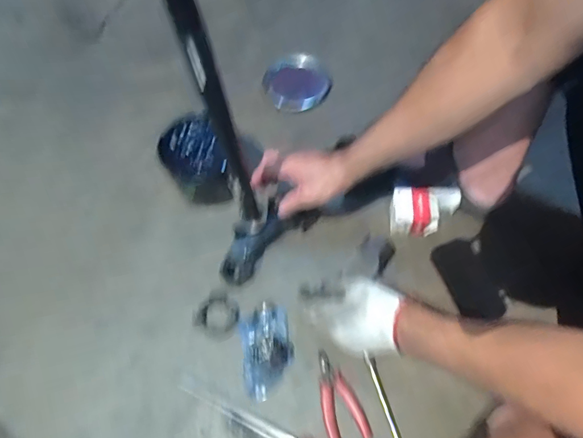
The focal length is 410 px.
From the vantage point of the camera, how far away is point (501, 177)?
0.582 metres

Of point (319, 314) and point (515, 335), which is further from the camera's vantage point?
point (319, 314)

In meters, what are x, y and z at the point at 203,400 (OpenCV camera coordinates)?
(-0.120, 0.249, 0.557)

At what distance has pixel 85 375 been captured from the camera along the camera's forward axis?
56.3cm

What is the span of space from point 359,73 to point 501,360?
2.103 ft

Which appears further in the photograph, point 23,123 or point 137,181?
point 23,123

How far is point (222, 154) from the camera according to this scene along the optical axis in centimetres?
68.4

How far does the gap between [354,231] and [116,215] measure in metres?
0.396

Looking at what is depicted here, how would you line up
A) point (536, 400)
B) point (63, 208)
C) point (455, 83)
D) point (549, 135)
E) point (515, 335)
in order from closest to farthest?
point (536, 400), point (515, 335), point (455, 83), point (549, 135), point (63, 208)

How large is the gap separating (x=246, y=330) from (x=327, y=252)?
0.176m

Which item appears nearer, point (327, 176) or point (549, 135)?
point (327, 176)

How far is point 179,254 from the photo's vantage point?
2.188 feet

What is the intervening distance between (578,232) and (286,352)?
0.527 m

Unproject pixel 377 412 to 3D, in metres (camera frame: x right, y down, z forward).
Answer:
(0.116, 0.260, 0.532)

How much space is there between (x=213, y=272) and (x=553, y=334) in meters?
0.462

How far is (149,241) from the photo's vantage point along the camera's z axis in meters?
0.680

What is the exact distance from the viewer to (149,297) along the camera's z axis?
62.9 centimetres

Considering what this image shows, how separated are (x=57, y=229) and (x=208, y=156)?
0.863 ft

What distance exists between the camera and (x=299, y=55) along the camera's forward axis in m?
0.850

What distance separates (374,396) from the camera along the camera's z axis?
0.541 metres

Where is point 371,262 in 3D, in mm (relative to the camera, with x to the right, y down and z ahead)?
(118, 64, 591)

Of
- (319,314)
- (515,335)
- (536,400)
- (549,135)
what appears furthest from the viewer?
(549,135)

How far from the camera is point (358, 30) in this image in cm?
90.4
